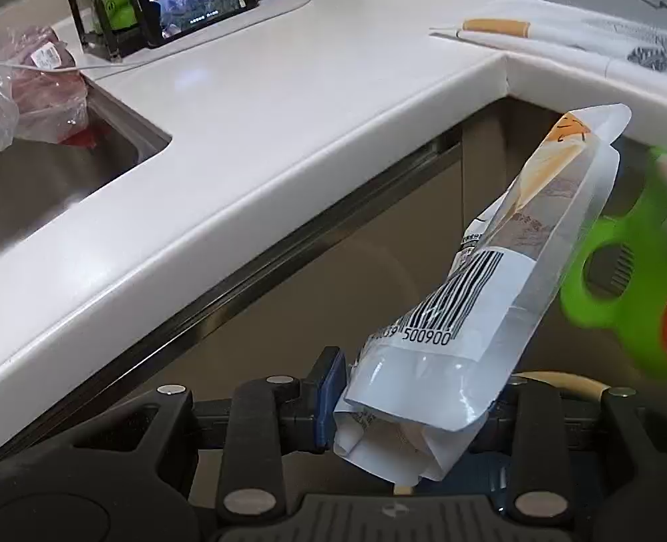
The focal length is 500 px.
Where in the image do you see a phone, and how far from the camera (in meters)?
(200, 0), 0.547 meters

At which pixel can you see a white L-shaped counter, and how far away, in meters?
(290,93), 0.356 meters

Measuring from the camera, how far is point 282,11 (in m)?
0.547

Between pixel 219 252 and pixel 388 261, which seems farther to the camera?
pixel 388 261

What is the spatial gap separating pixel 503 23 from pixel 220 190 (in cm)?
26.6

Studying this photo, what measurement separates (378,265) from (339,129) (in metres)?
0.121

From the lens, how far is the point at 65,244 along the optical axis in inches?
10.56

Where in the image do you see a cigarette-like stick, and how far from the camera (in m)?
(497,27), 0.355 m

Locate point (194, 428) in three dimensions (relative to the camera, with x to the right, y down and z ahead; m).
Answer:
(-0.030, 0.033, 0.100)

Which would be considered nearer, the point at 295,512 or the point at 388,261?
the point at 295,512

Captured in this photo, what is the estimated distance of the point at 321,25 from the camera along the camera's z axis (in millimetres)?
475

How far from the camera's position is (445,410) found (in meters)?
0.096

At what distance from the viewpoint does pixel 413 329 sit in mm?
113

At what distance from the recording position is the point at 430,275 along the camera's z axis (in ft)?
1.433

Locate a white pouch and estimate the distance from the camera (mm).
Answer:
(517, 247), 120 mm

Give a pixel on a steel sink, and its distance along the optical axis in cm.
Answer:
(10, 193), 51.9 cm

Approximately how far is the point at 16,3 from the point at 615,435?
0.839 meters

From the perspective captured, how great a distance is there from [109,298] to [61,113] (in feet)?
1.291

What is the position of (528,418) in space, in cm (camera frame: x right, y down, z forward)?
(3.6, 2.8, 8.5)

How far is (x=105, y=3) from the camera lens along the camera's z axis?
1.642 ft

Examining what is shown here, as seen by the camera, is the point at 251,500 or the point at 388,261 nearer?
the point at 251,500

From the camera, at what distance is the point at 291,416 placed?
0.103 meters
